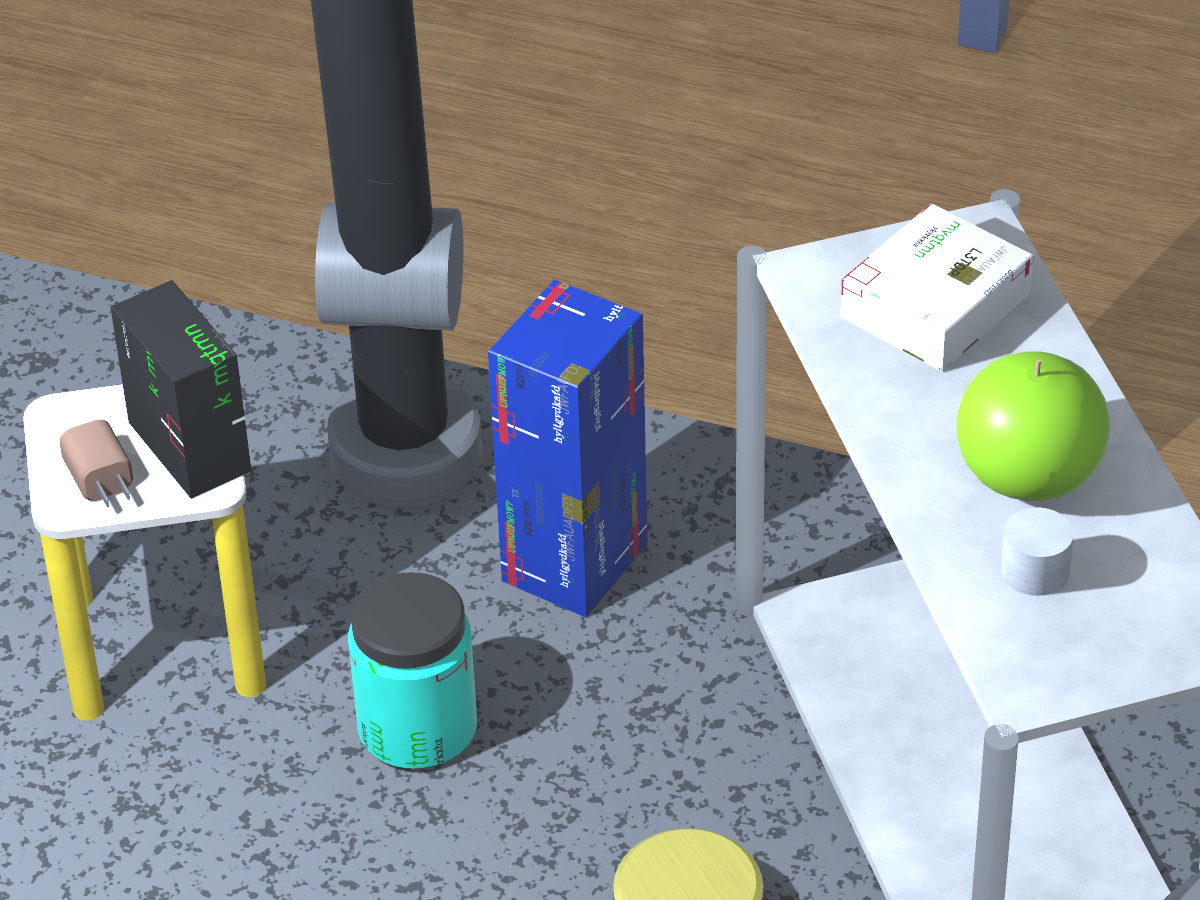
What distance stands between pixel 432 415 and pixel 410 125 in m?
0.244

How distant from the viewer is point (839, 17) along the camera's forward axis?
374.9 cm

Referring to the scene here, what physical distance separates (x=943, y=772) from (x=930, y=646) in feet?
0.330

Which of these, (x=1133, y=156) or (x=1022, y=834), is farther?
(x=1133, y=156)

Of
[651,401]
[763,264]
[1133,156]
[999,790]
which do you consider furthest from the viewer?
[1133,156]

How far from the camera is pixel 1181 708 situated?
218.8 cm

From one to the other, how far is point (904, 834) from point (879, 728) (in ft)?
0.270

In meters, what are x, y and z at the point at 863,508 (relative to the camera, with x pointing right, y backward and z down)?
(0.168, -2.314, 0.037)

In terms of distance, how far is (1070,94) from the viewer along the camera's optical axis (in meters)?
3.651

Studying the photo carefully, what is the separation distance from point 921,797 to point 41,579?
0.574 metres

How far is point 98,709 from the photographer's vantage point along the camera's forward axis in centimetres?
219.9

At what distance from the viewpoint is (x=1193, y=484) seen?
3.254 metres

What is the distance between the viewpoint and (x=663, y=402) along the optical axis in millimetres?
3345

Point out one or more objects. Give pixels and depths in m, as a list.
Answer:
- jar (412,670): 2.105 m

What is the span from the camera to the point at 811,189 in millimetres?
3555

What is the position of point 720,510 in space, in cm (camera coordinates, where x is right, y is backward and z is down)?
(7.7, -231.6, 3.9)

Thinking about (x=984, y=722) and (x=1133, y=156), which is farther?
(x=1133, y=156)

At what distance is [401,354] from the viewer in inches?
88.76
